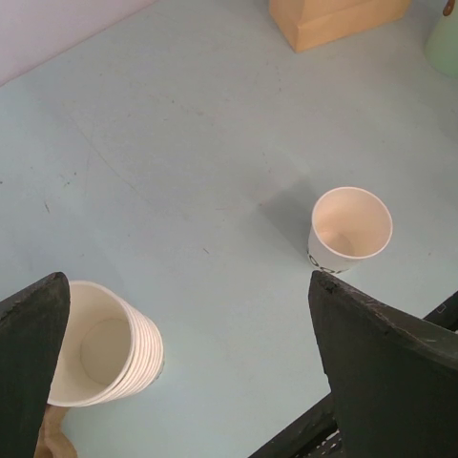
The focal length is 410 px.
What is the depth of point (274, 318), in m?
0.531
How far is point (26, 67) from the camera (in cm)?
72.4
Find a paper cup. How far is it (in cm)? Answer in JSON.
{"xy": [352, 221], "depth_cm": 51.9}
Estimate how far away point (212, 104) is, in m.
0.669
